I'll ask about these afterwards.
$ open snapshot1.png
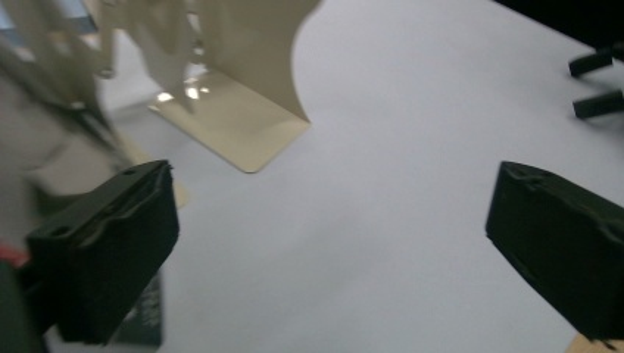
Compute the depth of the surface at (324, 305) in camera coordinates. approx. 8.4 inches
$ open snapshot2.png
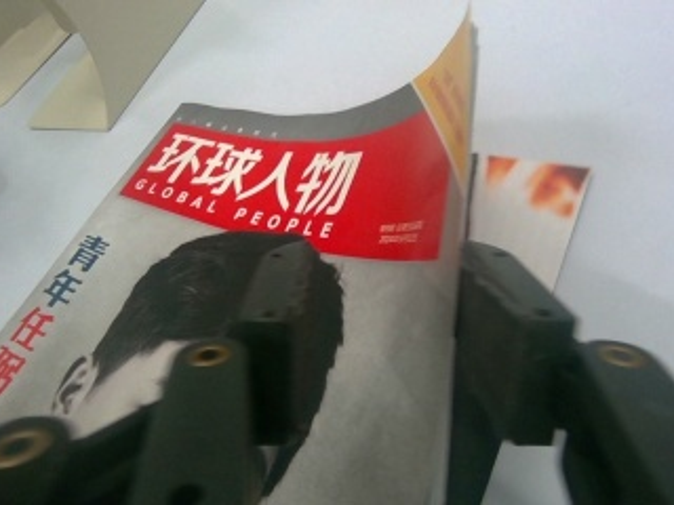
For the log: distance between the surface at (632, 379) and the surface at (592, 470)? approx. 0.5 inches
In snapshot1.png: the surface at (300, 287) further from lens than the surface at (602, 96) no
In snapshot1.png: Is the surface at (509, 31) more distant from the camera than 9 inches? yes
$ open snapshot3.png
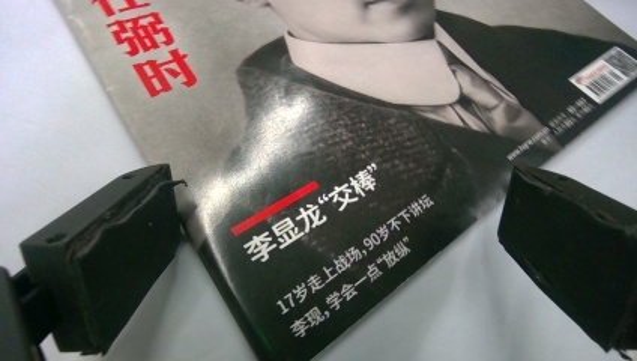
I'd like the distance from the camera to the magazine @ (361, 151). approx. 4.6 inches
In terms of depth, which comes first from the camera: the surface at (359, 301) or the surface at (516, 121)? the surface at (359, 301)
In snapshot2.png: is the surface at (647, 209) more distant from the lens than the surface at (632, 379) yes
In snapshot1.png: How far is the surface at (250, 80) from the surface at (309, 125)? approx. 3.1 inches
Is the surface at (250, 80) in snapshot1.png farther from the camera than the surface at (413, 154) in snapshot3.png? yes
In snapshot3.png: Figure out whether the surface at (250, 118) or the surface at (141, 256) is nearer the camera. the surface at (141, 256)
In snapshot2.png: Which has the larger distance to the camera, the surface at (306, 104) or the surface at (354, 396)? the surface at (306, 104)
